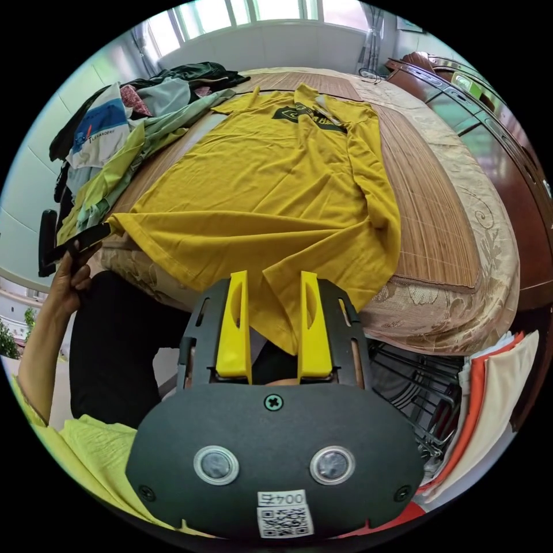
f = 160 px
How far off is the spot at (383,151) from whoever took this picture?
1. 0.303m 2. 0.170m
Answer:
1. 0.303m
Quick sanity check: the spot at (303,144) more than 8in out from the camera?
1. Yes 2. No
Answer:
1. Yes
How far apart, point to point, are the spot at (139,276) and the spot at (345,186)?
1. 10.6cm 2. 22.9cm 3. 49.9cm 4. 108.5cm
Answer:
3. 49.9cm
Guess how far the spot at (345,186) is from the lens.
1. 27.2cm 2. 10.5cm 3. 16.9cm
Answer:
1. 27.2cm
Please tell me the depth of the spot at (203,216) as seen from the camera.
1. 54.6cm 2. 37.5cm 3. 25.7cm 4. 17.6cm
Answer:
3. 25.7cm
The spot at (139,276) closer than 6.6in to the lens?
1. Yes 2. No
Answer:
2. No
